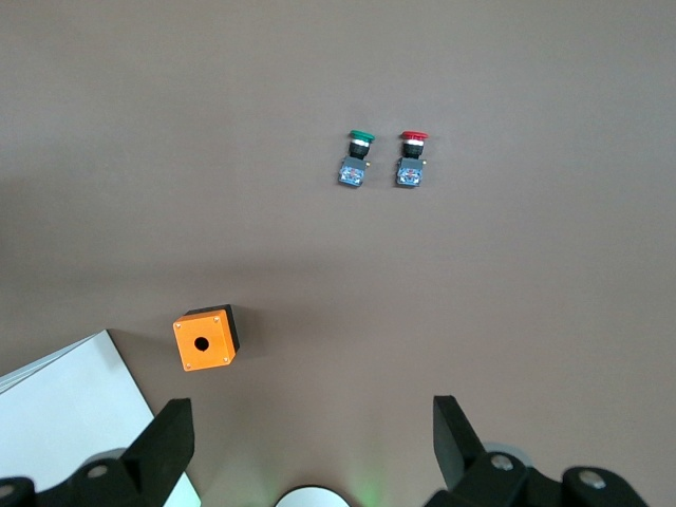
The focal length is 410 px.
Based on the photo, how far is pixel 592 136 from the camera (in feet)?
2.04

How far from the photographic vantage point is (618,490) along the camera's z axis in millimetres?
92

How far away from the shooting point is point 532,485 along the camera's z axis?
10.1 centimetres

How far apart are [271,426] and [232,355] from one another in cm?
16.7

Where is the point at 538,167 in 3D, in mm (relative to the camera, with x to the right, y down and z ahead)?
(306, -136, 629)

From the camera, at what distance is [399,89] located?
61.0 centimetres

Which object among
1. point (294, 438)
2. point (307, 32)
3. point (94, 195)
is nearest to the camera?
point (307, 32)

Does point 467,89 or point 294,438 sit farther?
point 294,438

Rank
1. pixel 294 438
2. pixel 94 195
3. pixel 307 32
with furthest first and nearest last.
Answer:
1. pixel 294 438
2. pixel 94 195
3. pixel 307 32

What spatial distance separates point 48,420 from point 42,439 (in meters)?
0.02

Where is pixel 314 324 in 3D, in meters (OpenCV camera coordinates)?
(-0.043, 0.114, 0.672)

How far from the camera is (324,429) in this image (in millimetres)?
703

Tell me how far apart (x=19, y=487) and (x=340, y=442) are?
2.203 ft

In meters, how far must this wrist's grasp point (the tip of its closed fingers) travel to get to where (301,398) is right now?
0.56

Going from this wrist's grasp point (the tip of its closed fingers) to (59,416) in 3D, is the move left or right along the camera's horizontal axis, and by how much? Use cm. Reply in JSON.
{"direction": "left", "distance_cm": 33.9}

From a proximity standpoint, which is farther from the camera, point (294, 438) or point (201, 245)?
point (294, 438)

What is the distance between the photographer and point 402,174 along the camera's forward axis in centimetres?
60.6

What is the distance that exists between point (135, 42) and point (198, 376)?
0.53m

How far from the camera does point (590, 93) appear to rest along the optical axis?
0.61 metres

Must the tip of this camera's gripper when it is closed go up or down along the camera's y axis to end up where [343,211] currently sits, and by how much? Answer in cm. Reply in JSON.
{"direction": "up", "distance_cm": 12.8}

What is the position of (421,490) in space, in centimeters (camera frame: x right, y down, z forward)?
(14.5, 42.0, 72.3)

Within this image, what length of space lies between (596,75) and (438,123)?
0.800ft

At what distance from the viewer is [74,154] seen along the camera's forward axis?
627 millimetres

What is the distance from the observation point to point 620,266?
65.4 cm

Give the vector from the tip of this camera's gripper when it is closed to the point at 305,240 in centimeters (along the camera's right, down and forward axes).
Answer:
(-4.4, -8.3, 48.5)

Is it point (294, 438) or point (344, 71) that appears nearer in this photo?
point (344, 71)

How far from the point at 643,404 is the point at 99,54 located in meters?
1.04
